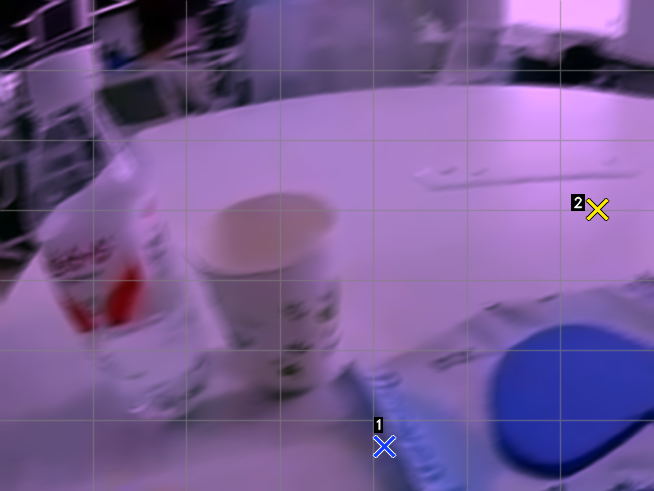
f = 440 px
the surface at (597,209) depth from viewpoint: 35.5 cm
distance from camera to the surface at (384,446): 17.7 cm
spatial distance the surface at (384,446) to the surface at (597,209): 31.6 cm
